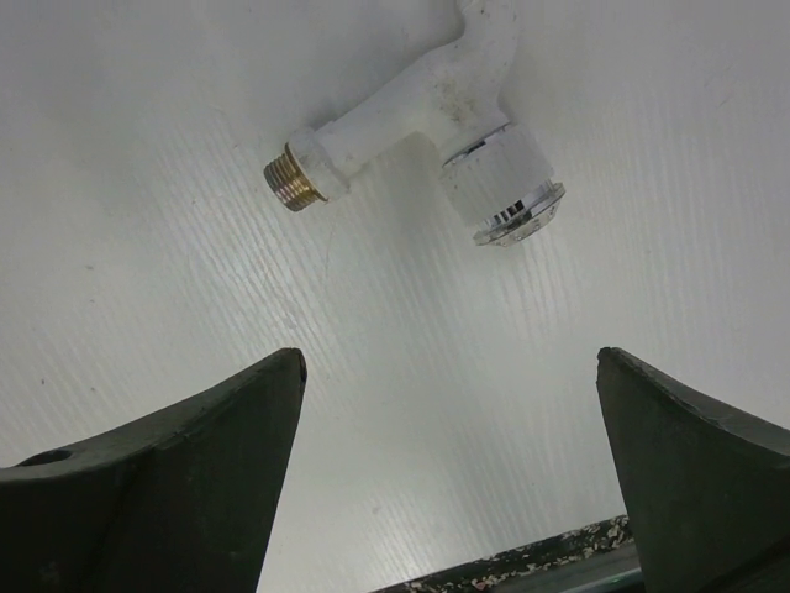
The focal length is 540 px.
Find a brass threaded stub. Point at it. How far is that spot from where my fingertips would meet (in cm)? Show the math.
Where the fingertips would meet: pixel (448, 358), depth ~ 15.0 cm
Brass threaded stub: pixel (291, 185), depth ~ 18.8 cm
Ahead = object depth - fingertip depth = 18.8 - 15.0 = 3.8 cm
Right of the fingertips ~ -5.6 cm
Down from the fingertips ~ -5.6 cm
Straight-line distance = sqrt(ahead**2 + right**2 + down**2) = sqrt(3.8**2 + (-5.6)**2 + (-5.6)**2) = 8.8 cm
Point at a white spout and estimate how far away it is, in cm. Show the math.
Position in the image: (436, 101)
Edges: (385, 85), (511, 242)
Size in the image = sqrt((511 - 385)**2 + (242 - 85)**2) = 201 px
True size ~ 7.0 cm
Distance from the camera = focal length * true size / size in the image = 540 * 7.0 / 201 = 18.8 cm
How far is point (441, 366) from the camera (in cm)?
24.4
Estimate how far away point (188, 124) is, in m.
0.200
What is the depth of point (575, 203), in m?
0.221
